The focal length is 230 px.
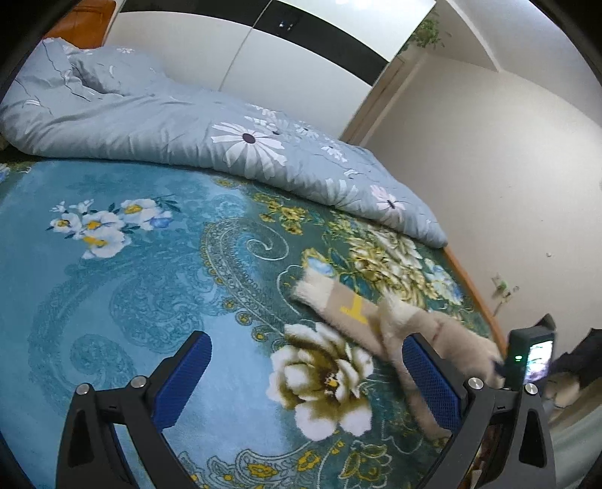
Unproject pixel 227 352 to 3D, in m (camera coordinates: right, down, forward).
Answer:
(-0.086, 0.098, 0.235)

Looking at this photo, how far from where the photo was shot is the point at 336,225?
557 mm

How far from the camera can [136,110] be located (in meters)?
0.39

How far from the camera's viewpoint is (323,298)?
1.117 ft

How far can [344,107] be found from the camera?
4.955ft

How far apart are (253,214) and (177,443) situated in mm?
394

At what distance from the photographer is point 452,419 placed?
55 mm

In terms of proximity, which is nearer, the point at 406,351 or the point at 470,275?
the point at 406,351

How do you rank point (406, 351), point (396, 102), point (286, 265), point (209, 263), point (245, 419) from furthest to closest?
point (396, 102) → point (286, 265) → point (209, 263) → point (245, 419) → point (406, 351)

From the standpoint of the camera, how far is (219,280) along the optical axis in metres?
0.30

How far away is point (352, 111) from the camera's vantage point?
5.100 ft

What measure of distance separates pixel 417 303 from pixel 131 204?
624mm

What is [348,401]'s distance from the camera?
25.3 cm

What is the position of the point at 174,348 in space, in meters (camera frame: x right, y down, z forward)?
(-0.138, 0.090, 0.206)

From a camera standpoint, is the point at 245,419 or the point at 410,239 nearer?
the point at 245,419

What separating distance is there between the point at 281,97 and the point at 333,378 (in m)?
1.74

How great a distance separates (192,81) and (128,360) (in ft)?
5.61

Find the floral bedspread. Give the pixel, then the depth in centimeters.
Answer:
[132, 301], 21.3 centimeters
